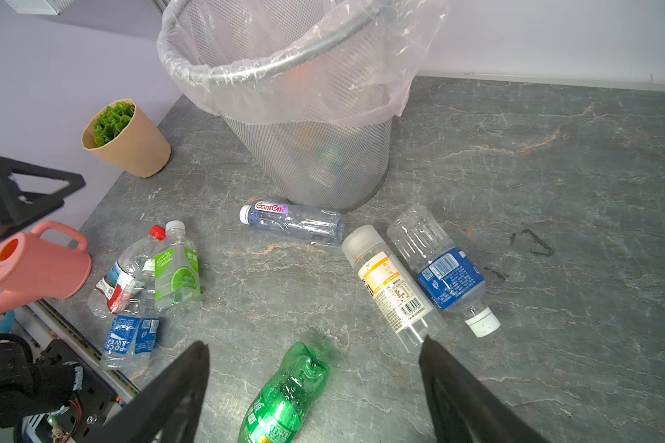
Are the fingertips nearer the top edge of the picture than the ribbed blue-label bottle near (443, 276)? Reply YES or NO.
NO.
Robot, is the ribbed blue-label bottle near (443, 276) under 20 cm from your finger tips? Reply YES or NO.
NO
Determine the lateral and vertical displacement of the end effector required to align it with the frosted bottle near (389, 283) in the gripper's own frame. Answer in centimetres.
Move 9.6 cm to the right and 12.6 cm down.
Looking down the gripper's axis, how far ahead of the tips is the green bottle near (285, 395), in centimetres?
Something like 10.9 cm.
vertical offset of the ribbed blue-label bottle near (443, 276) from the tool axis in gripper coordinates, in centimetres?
Shift 10.9 cm down.
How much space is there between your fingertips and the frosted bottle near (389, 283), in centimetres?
Close to 23.8 cm.
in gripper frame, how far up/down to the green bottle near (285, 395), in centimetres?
In the gripper frame, the vertical correction needed to align with the green bottle near (285, 395) is 22.3 cm down.
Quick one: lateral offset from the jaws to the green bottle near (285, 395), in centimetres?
Roughly 3.1 cm to the left.
